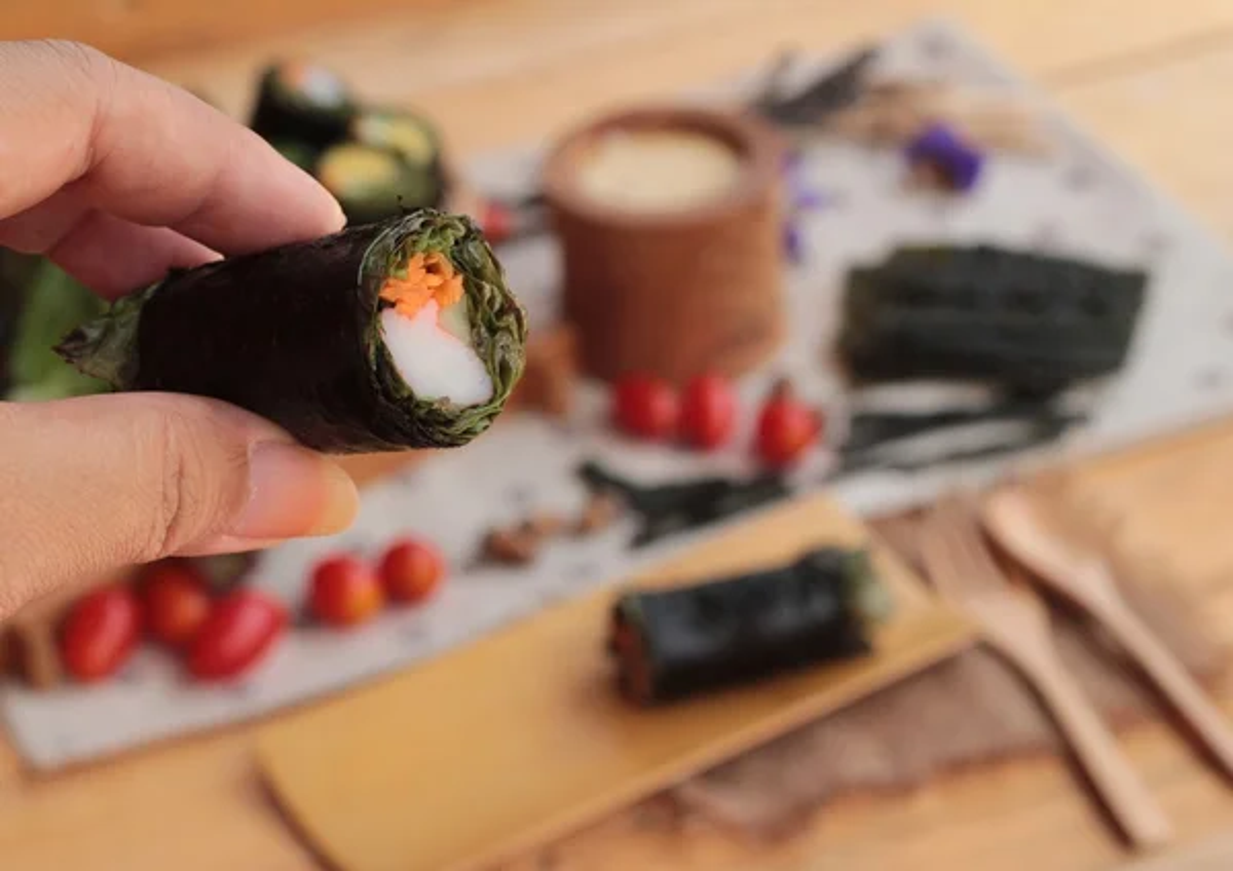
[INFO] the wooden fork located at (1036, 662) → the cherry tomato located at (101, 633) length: 25.6 cm
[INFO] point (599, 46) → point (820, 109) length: 11.1 cm
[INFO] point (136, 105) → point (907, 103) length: 43.9 cm
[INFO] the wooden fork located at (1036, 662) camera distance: 71.2 cm
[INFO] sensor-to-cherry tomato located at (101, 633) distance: 71.8 cm
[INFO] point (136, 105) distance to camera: 59.4 cm
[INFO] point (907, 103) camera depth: 97.2 cm
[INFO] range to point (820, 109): 95.8 cm
